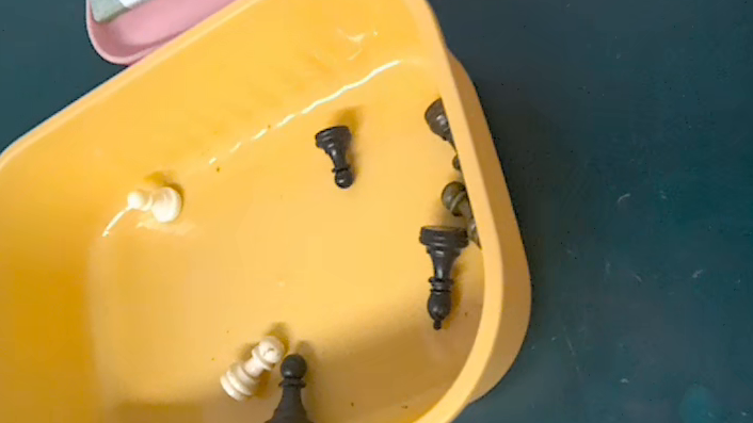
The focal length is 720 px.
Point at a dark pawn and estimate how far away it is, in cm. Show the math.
Location: (442, 242)
Edge pixels: (443, 228), (443, 322)
Size in the image = 322 - 228 = 94 px
True size ≈ 3.5 cm
Distance = focal length * true size / size in the image = 720 * 3.5 / 94 = 26.8 cm
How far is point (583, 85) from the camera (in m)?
0.283
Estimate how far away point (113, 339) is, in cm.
35.5
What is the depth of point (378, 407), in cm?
29.1
